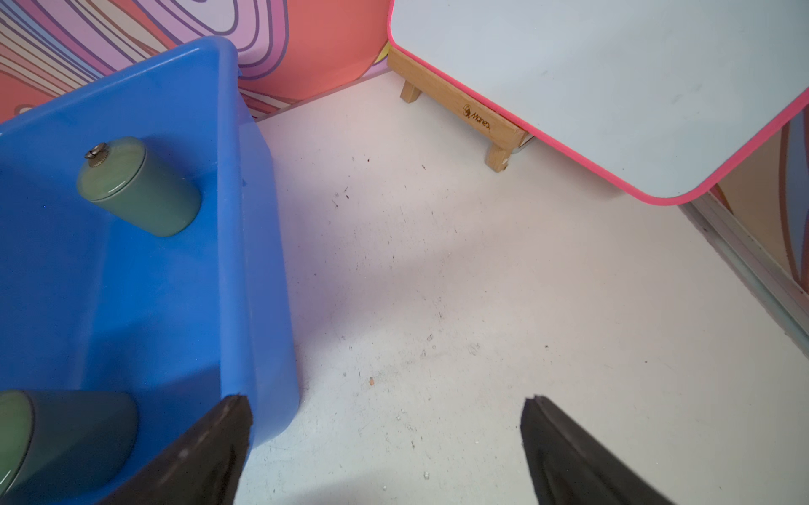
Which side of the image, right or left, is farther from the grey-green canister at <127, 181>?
Right.

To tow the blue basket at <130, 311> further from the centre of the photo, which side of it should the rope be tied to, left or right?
Left.

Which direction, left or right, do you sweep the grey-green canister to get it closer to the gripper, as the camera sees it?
Right.

